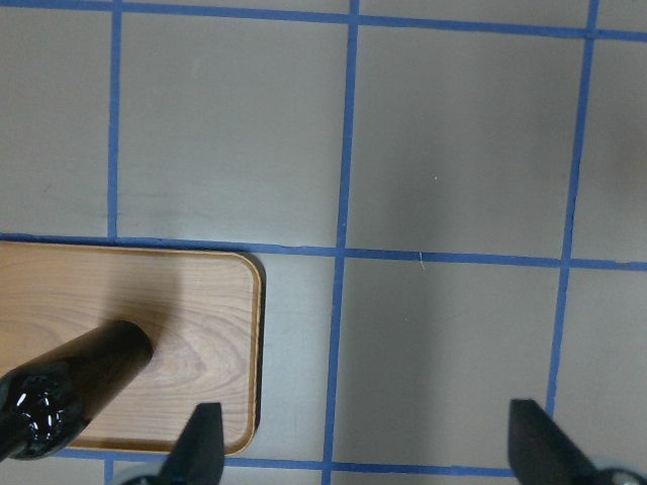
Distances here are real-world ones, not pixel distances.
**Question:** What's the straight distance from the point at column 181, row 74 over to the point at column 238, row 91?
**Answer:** 61 millimeters.

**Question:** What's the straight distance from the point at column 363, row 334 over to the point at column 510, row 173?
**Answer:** 233 millimeters.

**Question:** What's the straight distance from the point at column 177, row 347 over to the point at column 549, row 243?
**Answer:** 417 millimeters.

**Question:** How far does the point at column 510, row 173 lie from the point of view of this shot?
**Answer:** 497 millimeters.

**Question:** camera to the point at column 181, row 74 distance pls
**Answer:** 485 millimeters.

